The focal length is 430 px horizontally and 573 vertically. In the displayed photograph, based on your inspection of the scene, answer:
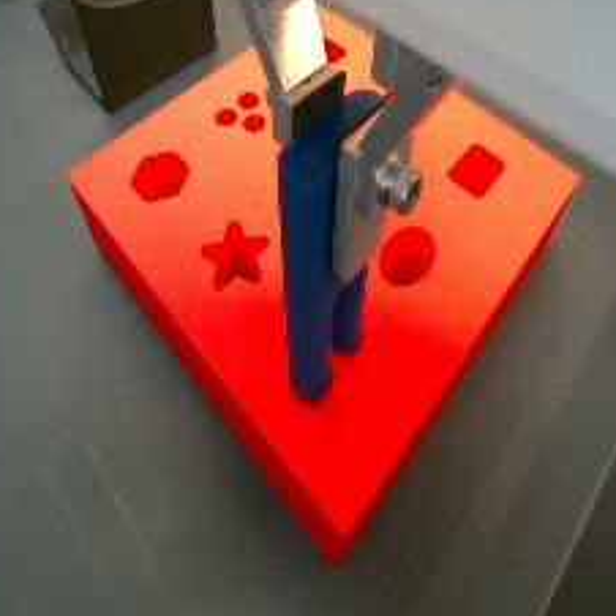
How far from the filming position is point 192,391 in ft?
0.822

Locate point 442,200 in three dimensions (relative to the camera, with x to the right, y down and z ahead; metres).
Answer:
(0.080, -0.048, 0.255)

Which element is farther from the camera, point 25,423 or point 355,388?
point 25,423

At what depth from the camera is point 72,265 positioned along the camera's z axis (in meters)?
0.291

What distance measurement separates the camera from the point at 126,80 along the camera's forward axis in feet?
1.193

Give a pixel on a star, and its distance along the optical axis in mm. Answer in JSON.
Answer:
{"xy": [230, 252], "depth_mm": 246}

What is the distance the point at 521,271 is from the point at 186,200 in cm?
19.5

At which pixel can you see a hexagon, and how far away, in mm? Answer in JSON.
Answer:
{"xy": [159, 173], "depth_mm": 275}

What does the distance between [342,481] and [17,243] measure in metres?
0.267

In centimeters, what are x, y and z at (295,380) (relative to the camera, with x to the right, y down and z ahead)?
(-0.5, 2.4, 18.6)

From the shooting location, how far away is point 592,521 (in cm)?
21.7

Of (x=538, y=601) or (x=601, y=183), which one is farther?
(x=601, y=183)

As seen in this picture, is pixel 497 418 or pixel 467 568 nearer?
pixel 467 568

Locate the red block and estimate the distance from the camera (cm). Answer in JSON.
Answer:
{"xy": [208, 333], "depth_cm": 21.0}

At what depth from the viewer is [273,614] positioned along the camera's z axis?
199mm

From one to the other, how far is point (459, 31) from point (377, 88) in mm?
253

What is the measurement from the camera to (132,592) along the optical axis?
201 mm

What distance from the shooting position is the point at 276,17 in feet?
0.376

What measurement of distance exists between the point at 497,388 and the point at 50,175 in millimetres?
345

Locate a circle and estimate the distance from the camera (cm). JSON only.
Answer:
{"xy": [407, 254], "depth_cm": 25.4}

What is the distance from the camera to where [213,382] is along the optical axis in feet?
0.699
